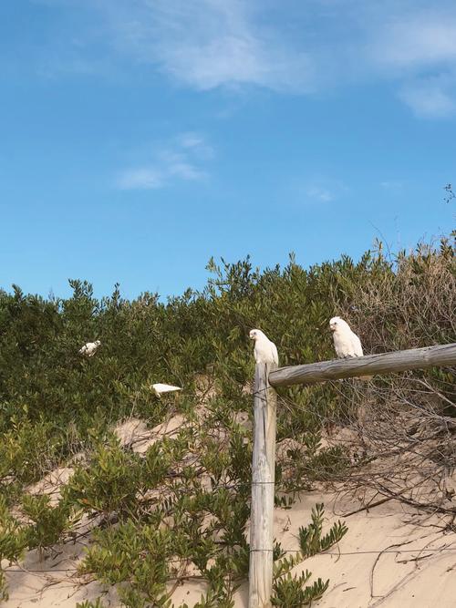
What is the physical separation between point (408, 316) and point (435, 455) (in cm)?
276

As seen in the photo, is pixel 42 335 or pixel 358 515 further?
pixel 42 335

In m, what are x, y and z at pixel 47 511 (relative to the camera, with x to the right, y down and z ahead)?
(-1.94, 2.24, 7.82)

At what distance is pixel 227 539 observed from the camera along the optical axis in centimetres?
739

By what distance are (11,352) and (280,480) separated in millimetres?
6448

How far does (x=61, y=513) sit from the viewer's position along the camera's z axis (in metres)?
7.76

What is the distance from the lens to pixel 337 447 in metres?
8.12

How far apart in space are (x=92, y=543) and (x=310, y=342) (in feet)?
12.6

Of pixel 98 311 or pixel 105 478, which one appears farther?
pixel 98 311

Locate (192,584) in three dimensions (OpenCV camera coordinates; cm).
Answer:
(-36, 286, 739)

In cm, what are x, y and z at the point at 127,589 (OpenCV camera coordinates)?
(-99, 281, 714)

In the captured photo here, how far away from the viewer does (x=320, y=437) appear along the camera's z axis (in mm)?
8289

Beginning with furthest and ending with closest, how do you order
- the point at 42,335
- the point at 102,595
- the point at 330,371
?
the point at 42,335 > the point at 102,595 > the point at 330,371

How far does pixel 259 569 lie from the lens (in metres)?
6.61

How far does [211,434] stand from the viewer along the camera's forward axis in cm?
955

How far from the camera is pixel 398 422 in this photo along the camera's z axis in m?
8.62

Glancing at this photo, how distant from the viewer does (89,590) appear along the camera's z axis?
7781mm

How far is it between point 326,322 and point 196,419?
256 cm

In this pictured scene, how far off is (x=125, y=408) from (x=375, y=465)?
13.2ft

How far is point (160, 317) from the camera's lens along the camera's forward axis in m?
12.9

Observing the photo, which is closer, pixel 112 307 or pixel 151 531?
pixel 151 531

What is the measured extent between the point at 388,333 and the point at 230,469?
3545 millimetres

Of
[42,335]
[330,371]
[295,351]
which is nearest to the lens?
[330,371]
